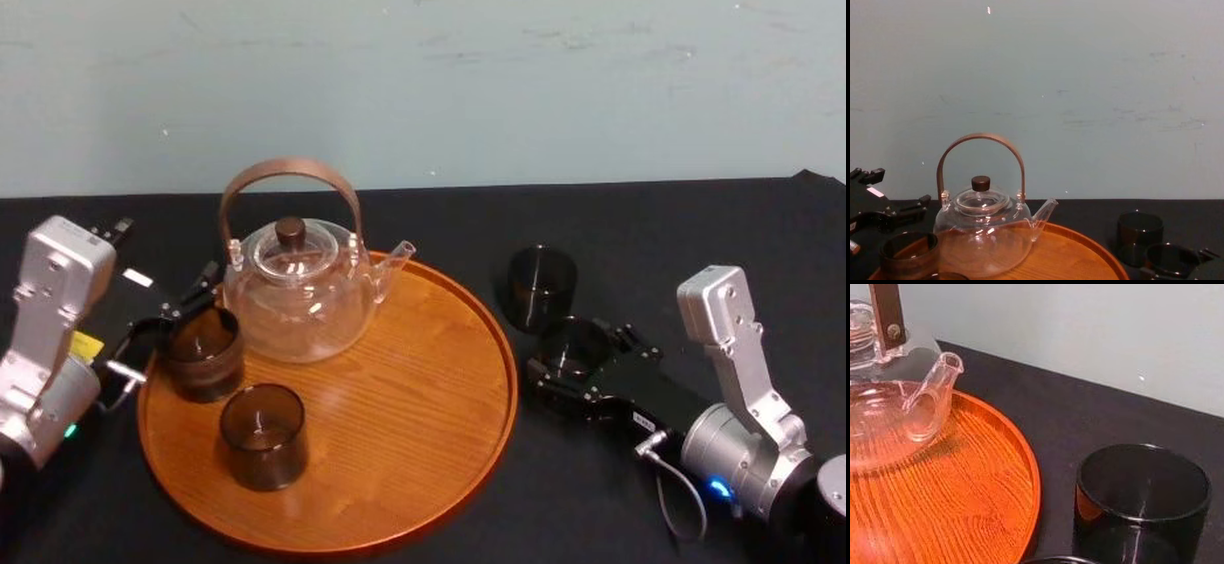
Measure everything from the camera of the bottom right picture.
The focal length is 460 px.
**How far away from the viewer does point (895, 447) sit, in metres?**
~0.306 metres.

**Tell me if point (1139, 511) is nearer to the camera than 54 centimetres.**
Yes.

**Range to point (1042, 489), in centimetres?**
~30.7 centimetres.

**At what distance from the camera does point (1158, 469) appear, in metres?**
~0.244 metres.

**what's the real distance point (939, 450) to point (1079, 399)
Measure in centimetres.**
~14.3 centimetres.

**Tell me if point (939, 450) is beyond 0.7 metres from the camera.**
No.

